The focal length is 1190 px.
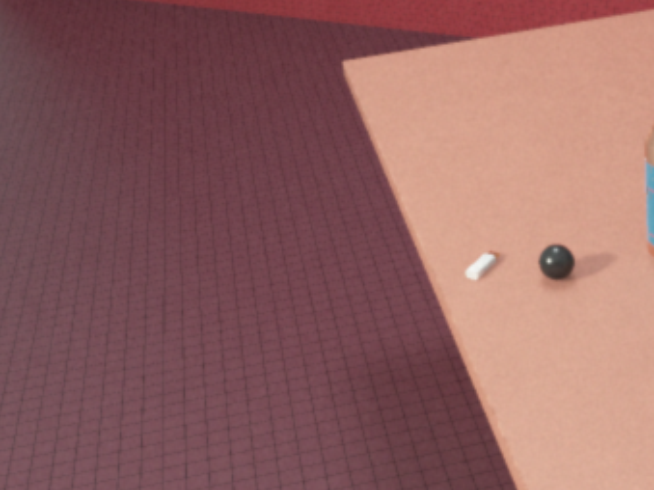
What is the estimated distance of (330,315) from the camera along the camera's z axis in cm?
253.5

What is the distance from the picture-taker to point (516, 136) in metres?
1.662

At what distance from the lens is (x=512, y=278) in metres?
1.313

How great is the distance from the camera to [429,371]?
2.292m
